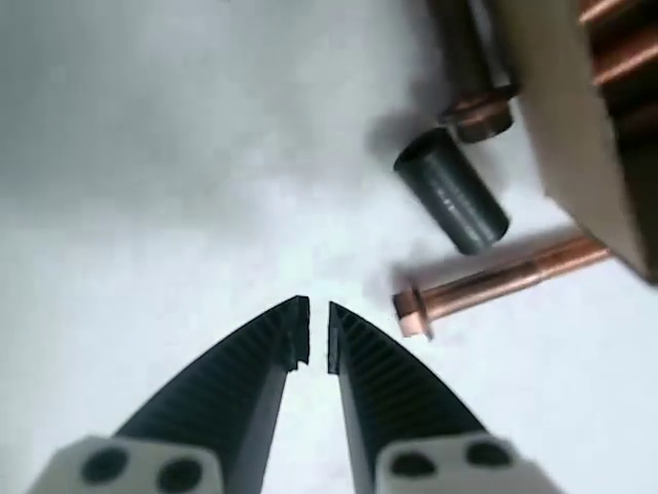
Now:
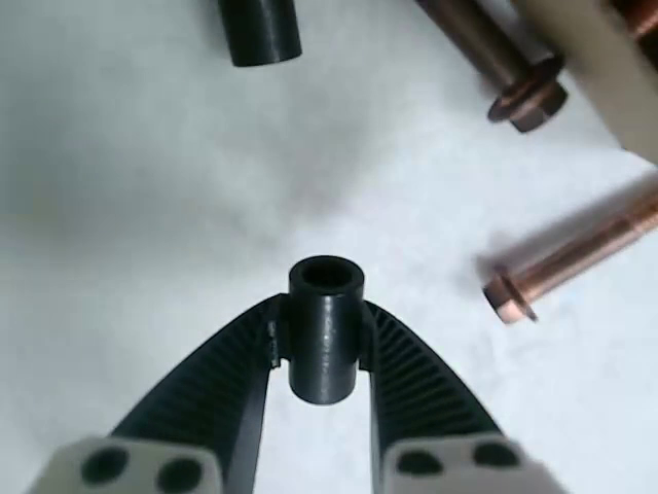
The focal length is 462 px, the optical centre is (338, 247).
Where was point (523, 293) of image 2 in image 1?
[429, 309]
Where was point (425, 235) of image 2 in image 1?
[352, 229]
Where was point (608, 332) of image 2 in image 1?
[491, 368]
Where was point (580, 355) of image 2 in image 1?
[462, 384]
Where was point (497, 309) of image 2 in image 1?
[401, 318]
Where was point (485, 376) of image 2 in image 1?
hidden
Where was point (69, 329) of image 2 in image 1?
out of view
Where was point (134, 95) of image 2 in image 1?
out of view
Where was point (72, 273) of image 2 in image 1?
out of view
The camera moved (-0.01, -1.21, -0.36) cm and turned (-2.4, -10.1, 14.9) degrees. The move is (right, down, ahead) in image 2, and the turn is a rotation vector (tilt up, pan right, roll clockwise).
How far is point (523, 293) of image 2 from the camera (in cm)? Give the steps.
Same point in image 1: (429, 309)
Lens distortion: small
Without the rotation = (429, 309) rotated by (2.4, 10.1, -14.9) degrees = (528, 255)
Disparity in y = 255 - 293 = -38 px
Pixels from centre = 255 - 247 = 8 px
Depth = (focal length · move down - pixels from centre · move ahead) / disparity = (462 · (-1.21) - 8 · (-0.36)) / (-38) = (-559.02 - (-2.88)) / (-38) = -556.14 / (-38) = 14.6 cm
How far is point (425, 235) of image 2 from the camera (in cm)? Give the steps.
Same point in image 1: (352, 229)
Lens distortion: small
Without the rotation = (352, 229) rotated by (2.4, 10.1, -14.9) degrees = (426, 195)
Disparity in y = 195 - 235 = -40 px
Pixels from centre = 195 - 247 = -52 px
Depth = (focal length · move down - pixels from centre · move ahead) / disparity = (462 · (-1.21) - (-52) · (-0.36)) / (-40) = (-559.02 - 18.72) / (-40) = -577.74 / (-40) = 14.4 cm
